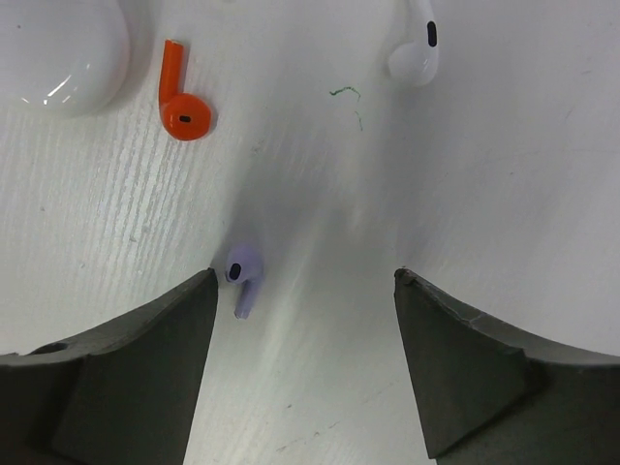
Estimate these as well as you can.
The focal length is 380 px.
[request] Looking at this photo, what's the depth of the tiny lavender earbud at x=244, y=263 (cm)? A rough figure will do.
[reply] 15
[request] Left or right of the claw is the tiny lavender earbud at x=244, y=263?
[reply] left
